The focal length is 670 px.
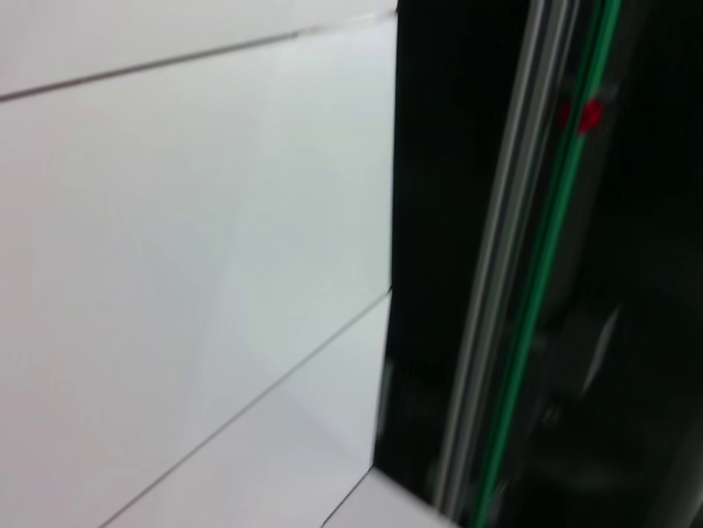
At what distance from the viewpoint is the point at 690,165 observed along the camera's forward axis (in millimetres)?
2009

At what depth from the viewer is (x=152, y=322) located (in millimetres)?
628

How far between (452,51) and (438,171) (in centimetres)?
40.0

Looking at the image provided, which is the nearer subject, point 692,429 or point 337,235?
point 337,235

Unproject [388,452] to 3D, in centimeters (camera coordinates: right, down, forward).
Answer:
(20.8, 87.8, 317.0)

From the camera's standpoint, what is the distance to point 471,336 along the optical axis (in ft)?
8.12

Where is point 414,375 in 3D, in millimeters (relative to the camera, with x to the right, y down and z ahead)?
(297, 459, 2823)

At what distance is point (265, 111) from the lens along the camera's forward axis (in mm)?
675

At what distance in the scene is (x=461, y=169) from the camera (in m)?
2.25

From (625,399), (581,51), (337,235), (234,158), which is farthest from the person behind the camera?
(625,399)

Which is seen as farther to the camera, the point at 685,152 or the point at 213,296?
the point at 685,152

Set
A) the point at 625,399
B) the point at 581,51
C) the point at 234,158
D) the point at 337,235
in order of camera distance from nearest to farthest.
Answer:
the point at 234,158 < the point at 337,235 < the point at 581,51 < the point at 625,399

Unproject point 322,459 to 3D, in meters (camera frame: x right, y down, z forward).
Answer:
(-0.032, 0.285, 0.996)

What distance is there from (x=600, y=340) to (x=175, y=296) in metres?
2.11

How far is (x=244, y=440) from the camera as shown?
807 millimetres

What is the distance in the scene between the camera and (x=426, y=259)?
2502 millimetres

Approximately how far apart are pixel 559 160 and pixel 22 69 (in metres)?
1.83

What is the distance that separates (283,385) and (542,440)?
2212 mm

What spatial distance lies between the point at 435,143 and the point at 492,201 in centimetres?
28.4

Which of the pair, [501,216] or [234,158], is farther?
[501,216]

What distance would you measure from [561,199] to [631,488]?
1.29 meters

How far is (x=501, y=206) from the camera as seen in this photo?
86.05 inches

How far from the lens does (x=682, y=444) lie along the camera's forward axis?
2.44 meters
